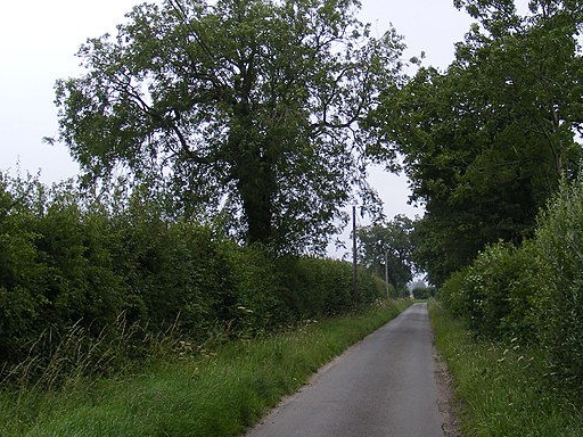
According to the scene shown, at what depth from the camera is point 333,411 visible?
35.7 feet

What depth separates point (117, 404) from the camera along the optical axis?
784 cm

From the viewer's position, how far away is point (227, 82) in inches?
1060

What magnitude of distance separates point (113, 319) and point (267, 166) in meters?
14.1

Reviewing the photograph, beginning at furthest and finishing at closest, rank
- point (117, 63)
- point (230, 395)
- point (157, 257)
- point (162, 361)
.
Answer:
point (117, 63)
point (157, 257)
point (162, 361)
point (230, 395)

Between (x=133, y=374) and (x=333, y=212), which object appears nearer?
(x=133, y=374)

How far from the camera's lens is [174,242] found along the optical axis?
1431 centimetres

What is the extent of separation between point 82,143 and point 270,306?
35.7ft

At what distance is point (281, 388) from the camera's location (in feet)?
40.7

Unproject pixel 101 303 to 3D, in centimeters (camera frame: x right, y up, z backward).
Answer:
(-294, -131, -1091)

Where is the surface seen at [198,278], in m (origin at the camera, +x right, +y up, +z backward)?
(-2.07, -1.33, -15.59)

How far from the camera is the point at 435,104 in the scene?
23.5 metres

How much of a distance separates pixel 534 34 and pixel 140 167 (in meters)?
15.9

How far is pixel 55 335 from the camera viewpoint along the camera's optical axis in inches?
378

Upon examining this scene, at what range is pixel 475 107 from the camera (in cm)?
2208

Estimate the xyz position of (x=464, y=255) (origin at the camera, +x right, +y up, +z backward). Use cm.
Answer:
(791, -169, -3105)

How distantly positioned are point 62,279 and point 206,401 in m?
2.77

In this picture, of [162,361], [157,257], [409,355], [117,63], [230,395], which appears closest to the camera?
[230,395]

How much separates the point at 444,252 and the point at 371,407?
78.2 feet

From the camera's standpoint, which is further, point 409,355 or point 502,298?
point 409,355

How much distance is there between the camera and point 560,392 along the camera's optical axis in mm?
7829

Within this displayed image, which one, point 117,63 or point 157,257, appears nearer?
point 157,257

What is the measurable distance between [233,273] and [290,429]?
853 cm
